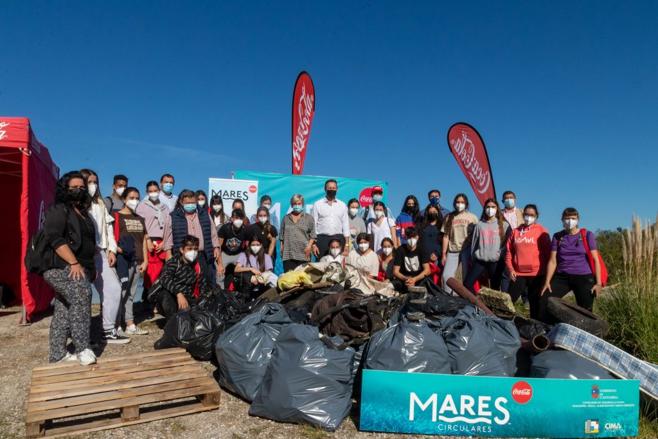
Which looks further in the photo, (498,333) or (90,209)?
(90,209)

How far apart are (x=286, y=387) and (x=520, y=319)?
2747 millimetres

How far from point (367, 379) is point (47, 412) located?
2073 millimetres

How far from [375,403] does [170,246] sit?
369 centimetres

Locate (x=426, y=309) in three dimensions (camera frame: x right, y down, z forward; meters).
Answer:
(0.96, 0.89, 4.27)

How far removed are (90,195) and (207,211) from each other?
1.71 metres

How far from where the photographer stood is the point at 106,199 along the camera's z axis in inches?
217

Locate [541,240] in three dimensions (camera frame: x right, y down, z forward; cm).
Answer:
(272, 26, 552)

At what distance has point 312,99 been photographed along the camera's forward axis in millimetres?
10766

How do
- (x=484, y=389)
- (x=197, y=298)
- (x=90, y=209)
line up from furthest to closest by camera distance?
(x=197, y=298)
(x=90, y=209)
(x=484, y=389)

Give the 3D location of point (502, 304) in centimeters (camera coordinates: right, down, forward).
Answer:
(199, 98, 496)

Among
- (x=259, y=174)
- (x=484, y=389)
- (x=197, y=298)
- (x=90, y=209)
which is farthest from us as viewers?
(x=259, y=174)

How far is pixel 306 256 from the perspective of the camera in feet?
21.6

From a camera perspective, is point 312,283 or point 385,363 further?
point 312,283

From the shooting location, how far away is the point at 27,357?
4.59 m

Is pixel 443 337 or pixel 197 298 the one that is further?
pixel 197 298

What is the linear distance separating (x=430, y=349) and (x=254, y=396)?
141cm

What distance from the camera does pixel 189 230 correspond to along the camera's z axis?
18.6 feet

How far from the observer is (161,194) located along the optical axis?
6957 millimetres

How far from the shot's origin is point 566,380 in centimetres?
286

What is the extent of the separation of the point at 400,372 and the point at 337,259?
11.4 feet

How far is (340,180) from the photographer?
9391 mm

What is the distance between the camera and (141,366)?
11.4 feet
